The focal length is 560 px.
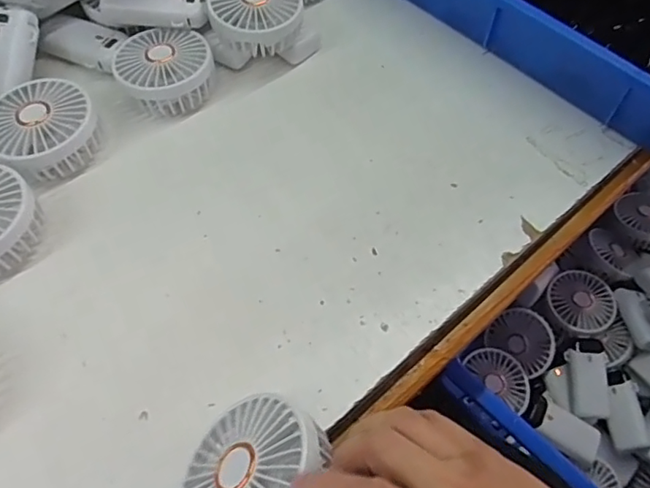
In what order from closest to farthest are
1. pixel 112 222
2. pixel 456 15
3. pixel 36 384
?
pixel 36 384 < pixel 112 222 < pixel 456 15

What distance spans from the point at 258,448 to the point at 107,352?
0.503ft

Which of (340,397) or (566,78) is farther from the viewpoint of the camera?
(566,78)

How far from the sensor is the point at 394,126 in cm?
53.6

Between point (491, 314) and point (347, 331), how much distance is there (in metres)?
0.132

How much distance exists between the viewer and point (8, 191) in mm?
430

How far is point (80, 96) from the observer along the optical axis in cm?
48.0

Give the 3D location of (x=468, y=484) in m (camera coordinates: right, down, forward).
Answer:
(0.068, 0.111, 0.271)

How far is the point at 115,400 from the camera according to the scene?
0.401 meters

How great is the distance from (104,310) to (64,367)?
1.77 inches

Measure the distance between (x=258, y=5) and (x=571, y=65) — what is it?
0.303 metres

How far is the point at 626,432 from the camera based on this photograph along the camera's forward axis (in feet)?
2.324

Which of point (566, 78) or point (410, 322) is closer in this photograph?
point (410, 322)

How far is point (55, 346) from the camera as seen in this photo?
1.360ft

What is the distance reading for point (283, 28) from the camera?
0.498 metres

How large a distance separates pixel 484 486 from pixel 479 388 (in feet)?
1.085

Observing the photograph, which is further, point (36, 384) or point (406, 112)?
point (406, 112)

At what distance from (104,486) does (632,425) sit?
62.4 cm

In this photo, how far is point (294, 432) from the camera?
0.316m

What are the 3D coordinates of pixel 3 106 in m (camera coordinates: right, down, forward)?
(-0.269, -0.117, 0.479)

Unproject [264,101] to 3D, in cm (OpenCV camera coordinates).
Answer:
(-5.9, -14.3, 54.9)

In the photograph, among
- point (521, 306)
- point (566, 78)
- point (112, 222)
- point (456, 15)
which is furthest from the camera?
point (521, 306)

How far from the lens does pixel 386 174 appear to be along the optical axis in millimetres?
501
